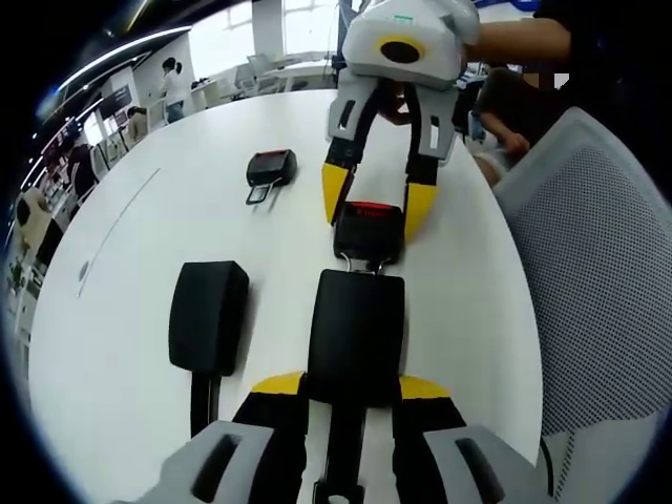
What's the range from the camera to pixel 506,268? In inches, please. about 6.8 inches
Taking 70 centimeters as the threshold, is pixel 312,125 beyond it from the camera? no
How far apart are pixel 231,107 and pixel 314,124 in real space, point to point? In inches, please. about 15.1 inches
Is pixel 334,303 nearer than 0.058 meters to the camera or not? no
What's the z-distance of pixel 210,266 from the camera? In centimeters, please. about 13.3 centimeters
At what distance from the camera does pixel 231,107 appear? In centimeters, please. about 45.9 centimeters
